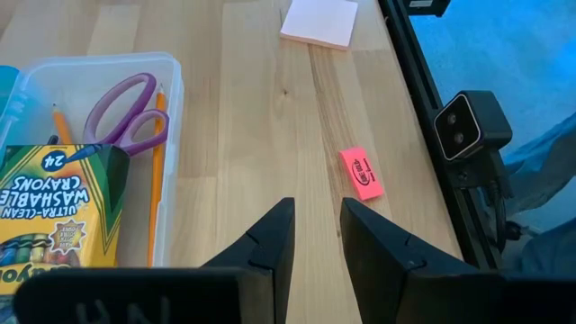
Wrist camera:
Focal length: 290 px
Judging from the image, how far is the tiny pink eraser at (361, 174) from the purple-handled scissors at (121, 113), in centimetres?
roughly 22.2 cm
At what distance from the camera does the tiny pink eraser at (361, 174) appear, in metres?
roughly 0.242 m
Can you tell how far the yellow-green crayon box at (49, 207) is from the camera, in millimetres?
roughly 184 mm
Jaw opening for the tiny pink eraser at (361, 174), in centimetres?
roughly 2.0 cm
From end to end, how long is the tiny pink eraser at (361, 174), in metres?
roughly 0.048 m
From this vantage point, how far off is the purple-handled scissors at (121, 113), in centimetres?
roughly 26.5 cm
